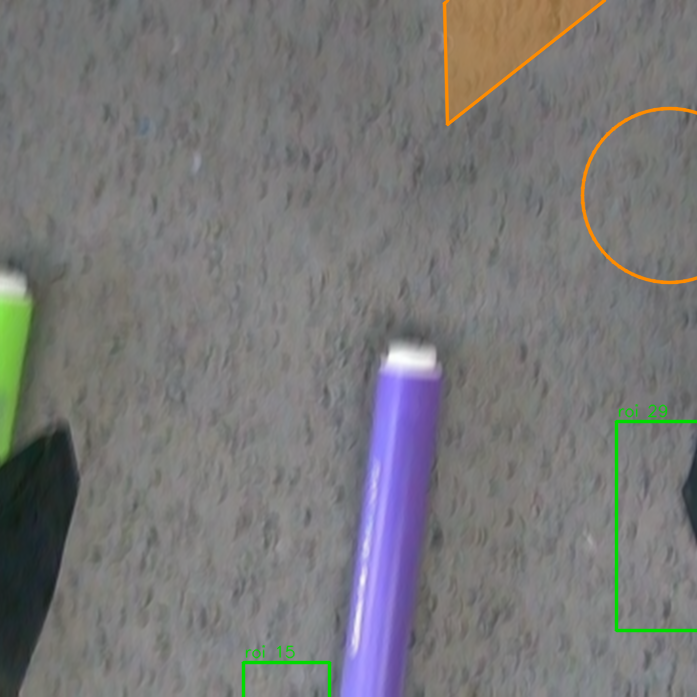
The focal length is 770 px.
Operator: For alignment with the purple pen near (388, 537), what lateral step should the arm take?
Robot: 1.1cm right
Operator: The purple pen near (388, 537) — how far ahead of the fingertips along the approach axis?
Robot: 5.2cm
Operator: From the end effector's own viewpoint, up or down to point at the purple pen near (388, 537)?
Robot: down
